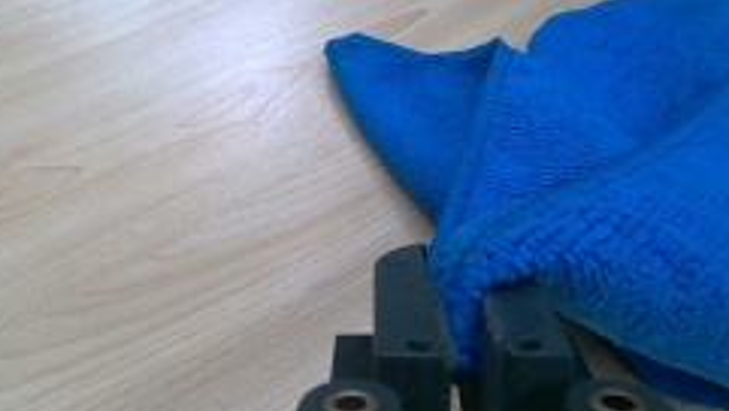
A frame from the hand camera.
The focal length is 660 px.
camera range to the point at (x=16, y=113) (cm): 25
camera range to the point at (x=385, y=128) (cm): 24
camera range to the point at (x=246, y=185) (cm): 23
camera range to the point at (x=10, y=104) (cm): 25
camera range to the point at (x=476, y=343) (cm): 9
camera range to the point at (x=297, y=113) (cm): 26
